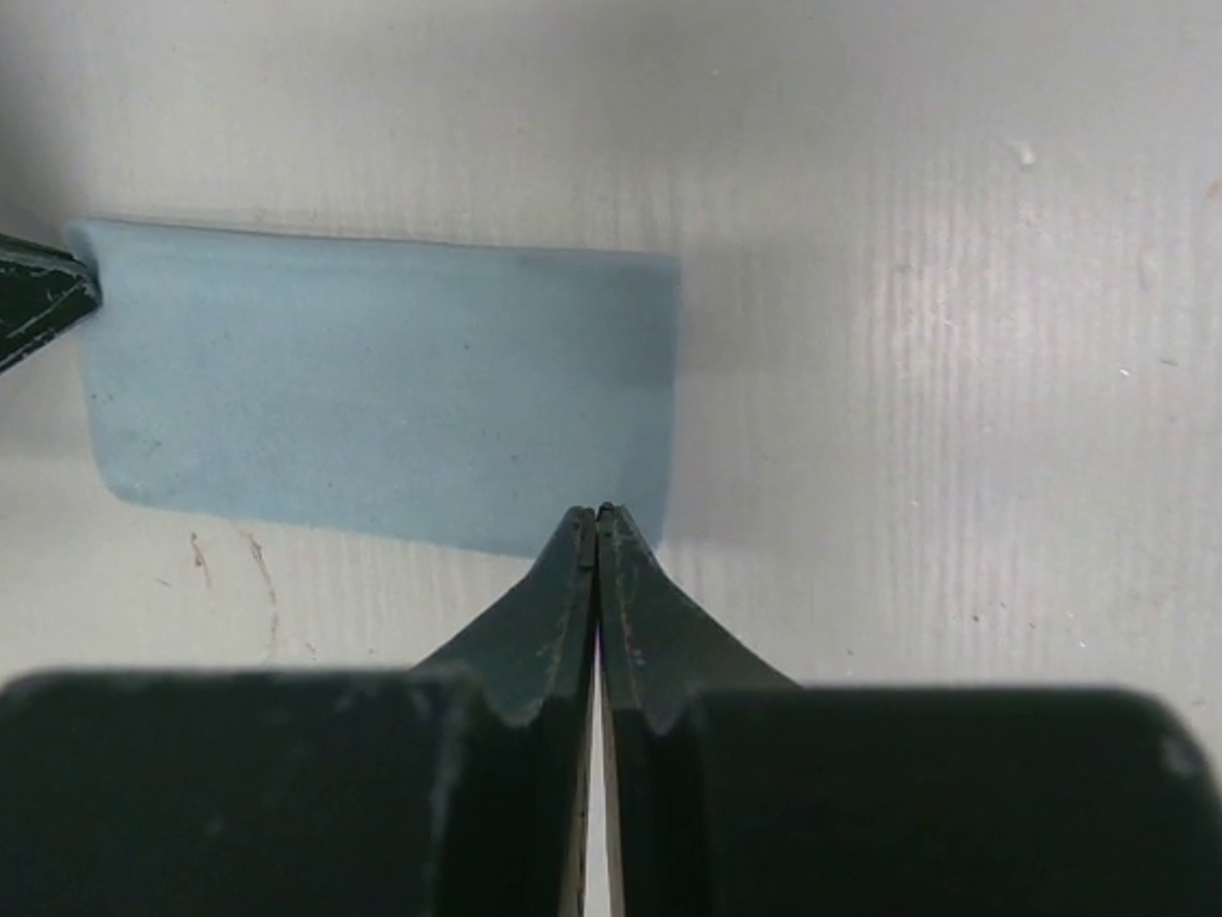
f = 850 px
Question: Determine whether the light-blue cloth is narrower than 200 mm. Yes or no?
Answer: Yes

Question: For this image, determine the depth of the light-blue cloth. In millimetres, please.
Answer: 193 mm

